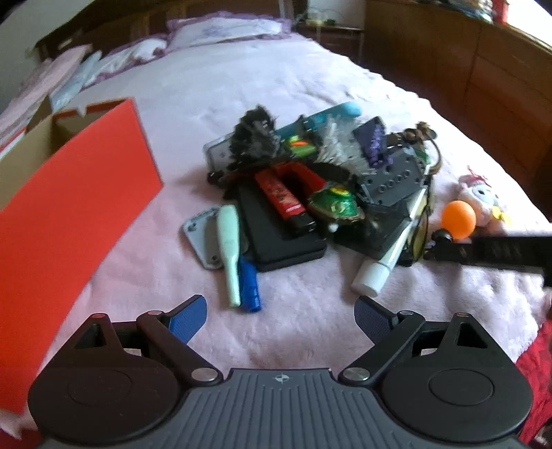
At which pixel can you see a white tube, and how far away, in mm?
(383,266), 198 mm

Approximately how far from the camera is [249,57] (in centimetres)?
76.8

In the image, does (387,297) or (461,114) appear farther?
(461,114)

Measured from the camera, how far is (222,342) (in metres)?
0.179

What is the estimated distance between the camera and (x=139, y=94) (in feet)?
1.933

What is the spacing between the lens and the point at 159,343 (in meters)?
0.073

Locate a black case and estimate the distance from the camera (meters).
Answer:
[279, 235], 0.216 meters

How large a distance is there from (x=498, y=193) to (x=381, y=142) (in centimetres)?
17.7

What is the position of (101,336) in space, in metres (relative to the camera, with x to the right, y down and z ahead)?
(-0.067, 0.036, 0.073)

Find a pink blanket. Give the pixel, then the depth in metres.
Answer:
[293, 69], 0.630 metres

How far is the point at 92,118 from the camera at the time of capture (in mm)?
230

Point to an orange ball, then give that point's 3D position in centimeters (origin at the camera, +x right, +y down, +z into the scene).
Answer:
[459,219], at (18.2, -1.9, 22.3)

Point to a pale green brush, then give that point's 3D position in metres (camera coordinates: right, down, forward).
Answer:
[229, 241], at (-0.047, 0.003, 0.220)

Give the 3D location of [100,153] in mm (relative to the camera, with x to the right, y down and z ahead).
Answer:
(-168, -78, 184)

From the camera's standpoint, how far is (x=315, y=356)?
0.172m

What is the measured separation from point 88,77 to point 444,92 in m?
1.999

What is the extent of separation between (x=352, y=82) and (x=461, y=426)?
2.257 feet

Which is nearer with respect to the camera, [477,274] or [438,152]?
[477,274]

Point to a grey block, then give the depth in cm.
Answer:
(396, 180), 23.2 cm

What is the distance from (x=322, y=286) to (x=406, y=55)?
5.670ft

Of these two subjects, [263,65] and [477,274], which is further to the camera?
[263,65]

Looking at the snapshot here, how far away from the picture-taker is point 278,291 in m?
0.206

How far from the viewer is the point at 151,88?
60.5 cm
